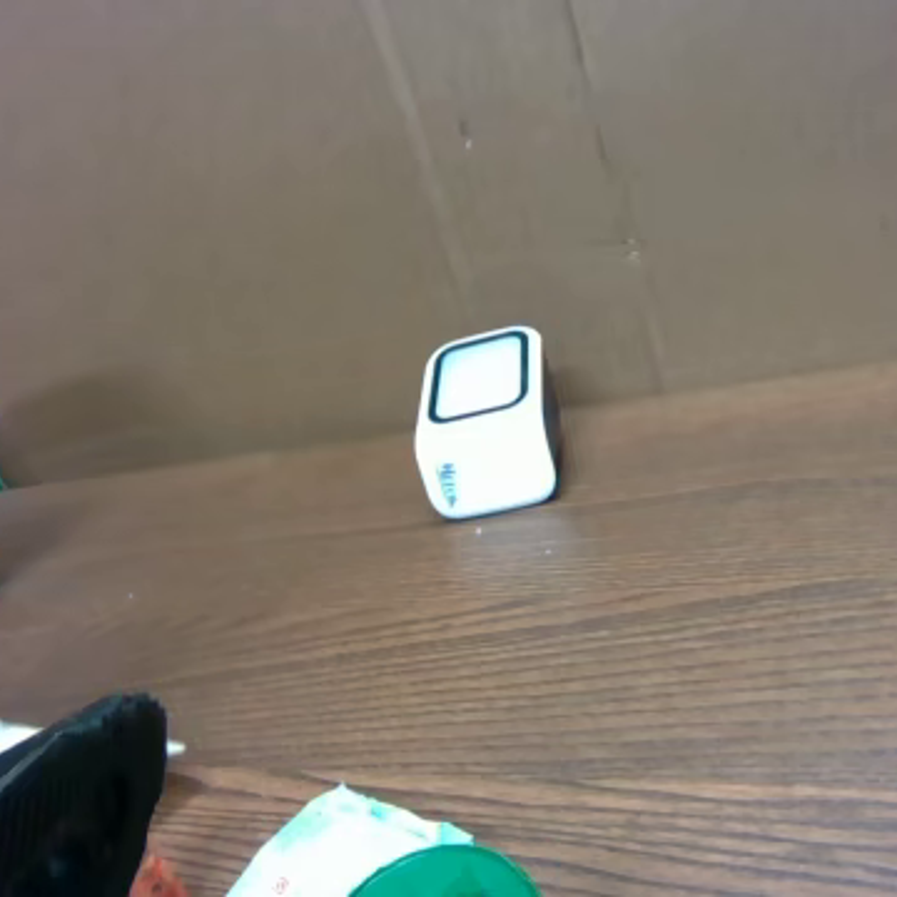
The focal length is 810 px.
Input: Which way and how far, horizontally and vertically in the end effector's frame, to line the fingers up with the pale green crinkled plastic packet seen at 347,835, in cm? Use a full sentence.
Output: Aligning the claw with the pale green crinkled plastic packet seen at 347,835 in the tool frame takes 8 centimetres left and 18 centimetres down.
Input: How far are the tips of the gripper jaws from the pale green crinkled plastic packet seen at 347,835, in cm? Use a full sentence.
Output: The pale green crinkled plastic packet seen at 347,835 lies roughly 24 centimetres from the fingertips.
